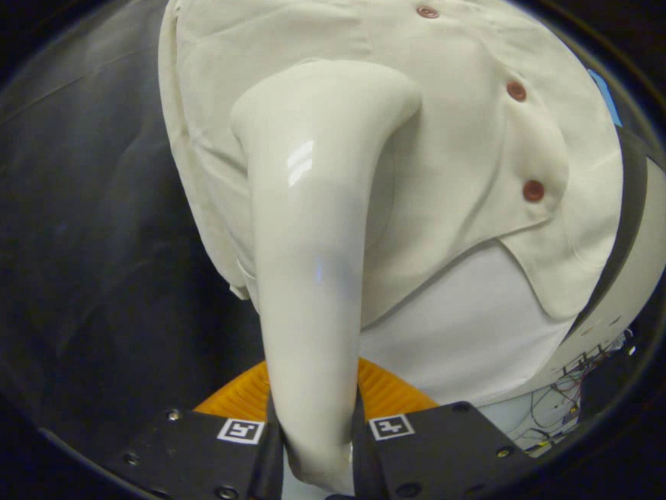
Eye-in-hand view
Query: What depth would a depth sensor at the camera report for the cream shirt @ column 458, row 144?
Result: 12.0 cm
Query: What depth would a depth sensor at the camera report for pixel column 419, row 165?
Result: 13.2 cm
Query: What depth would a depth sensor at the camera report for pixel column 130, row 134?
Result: 21.0 cm
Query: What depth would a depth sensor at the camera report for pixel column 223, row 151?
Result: 14.1 cm
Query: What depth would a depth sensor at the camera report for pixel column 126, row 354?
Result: 23.7 cm
